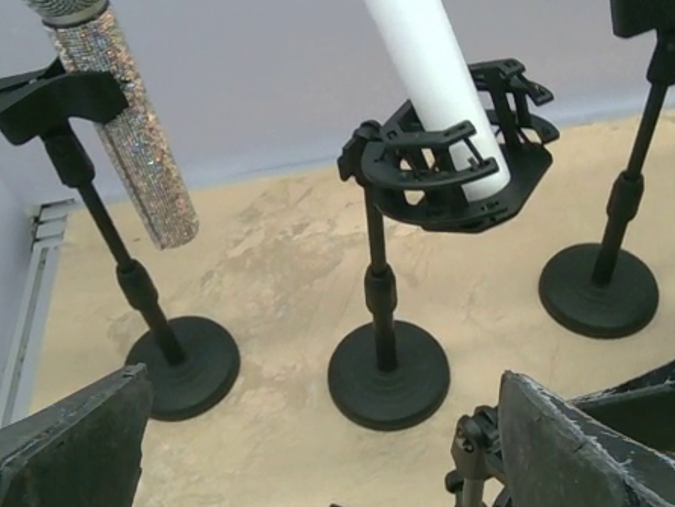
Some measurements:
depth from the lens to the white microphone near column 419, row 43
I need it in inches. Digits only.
12
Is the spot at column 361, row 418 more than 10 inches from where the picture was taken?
yes
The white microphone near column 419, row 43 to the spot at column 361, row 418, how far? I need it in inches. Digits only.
13
